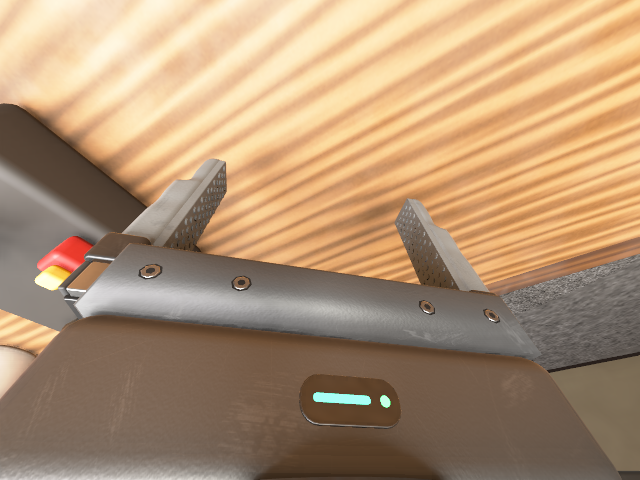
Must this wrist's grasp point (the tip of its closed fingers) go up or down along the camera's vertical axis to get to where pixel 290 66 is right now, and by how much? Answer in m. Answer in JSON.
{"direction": "up", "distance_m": 0.073}

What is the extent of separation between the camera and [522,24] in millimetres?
130

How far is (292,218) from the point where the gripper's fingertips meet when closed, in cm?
6.5

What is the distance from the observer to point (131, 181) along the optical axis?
18.3 cm

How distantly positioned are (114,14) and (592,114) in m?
0.29

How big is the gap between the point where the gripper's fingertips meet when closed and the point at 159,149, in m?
0.12

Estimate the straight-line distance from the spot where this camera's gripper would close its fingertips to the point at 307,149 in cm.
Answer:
4.2

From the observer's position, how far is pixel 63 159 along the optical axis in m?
0.15

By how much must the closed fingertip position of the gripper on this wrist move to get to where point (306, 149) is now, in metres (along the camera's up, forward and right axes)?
(0.036, 0.021, -0.009)

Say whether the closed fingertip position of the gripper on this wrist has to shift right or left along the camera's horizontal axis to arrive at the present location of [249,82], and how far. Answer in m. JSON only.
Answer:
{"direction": "left", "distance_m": 0.041}

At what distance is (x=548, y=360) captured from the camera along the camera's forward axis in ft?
8.49

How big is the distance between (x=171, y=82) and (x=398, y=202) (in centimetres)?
17.7

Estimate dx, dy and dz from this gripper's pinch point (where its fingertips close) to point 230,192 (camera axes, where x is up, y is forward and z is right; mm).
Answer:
(10, 42, -70)

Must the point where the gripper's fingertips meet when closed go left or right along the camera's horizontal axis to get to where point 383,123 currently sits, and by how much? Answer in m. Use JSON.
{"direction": "right", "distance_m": 0.044}

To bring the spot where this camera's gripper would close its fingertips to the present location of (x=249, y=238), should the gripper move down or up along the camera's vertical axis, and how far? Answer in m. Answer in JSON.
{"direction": "down", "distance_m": 0.027}

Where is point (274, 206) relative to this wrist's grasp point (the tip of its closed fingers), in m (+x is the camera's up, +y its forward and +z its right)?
(0.000, 0.051, -0.037)

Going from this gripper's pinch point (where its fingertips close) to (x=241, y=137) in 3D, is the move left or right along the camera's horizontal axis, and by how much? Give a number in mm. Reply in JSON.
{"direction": "left", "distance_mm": 53}

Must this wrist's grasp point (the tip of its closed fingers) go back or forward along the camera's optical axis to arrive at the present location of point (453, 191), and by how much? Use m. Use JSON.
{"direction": "forward", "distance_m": 0.046}

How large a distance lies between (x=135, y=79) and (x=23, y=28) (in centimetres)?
5.2

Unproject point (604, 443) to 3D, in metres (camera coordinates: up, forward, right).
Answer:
(-1.968, 2.320, 2.751)
